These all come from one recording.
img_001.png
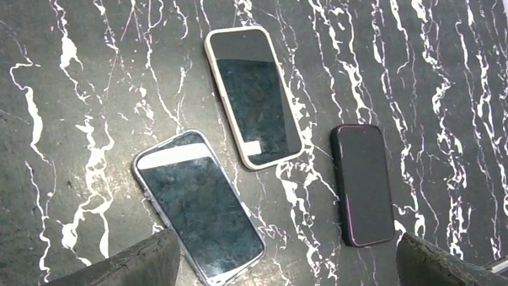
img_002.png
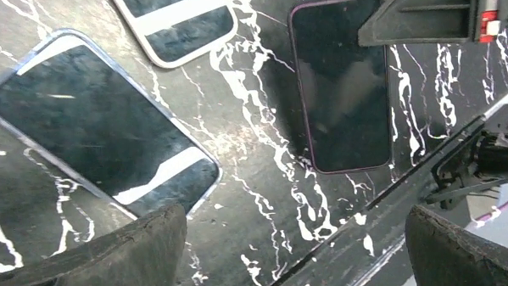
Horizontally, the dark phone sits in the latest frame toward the right.
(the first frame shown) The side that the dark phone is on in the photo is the right.
